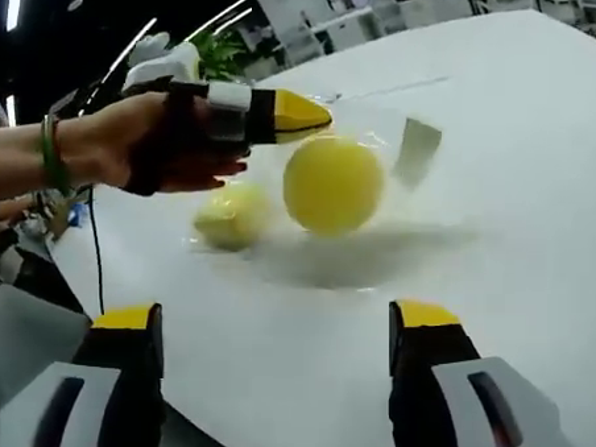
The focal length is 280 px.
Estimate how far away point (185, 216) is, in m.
0.475
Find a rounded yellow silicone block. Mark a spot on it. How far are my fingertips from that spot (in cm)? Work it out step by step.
Where the fingertips would meet: at (298, 298), depth ≈ 12.8 cm
Rounded yellow silicone block: at (332, 174), depth ≈ 20.7 cm
Forward = object depth - fingertip depth = 20.7 - 12.8 = 7.9 cm
Right of the fingertips ≈ 3.3 cm
Down from the fingertips ≈ -6.3 cm
Distance = sqrt(forward^2 + right^2 + down^2) = sqrt(7.9^2 + 3.3^2 + (-6.3)^2) = 10.6 cm
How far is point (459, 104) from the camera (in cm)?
32.6
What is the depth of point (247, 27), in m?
4.792
